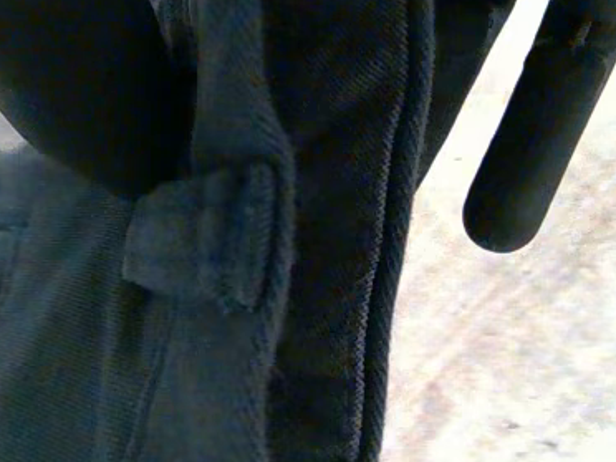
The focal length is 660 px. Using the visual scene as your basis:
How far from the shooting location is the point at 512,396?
2.168 feet

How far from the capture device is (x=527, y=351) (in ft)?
2.161

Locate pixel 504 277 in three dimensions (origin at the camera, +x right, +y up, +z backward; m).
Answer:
(0.204, -0.048, -0.681)

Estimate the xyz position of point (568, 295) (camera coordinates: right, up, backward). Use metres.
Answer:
(0.256, -0.064, -0.644)

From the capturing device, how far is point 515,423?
2.150ft

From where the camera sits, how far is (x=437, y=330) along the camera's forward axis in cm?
71.4

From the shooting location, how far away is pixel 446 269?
0.717 metres

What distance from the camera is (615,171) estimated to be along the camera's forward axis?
2.100 feet

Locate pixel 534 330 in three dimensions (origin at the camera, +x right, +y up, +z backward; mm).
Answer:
(227, -100, -658)

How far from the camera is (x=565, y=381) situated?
2.084ft

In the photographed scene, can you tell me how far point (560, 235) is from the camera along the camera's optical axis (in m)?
0.657

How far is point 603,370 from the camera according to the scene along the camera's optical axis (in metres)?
0.618
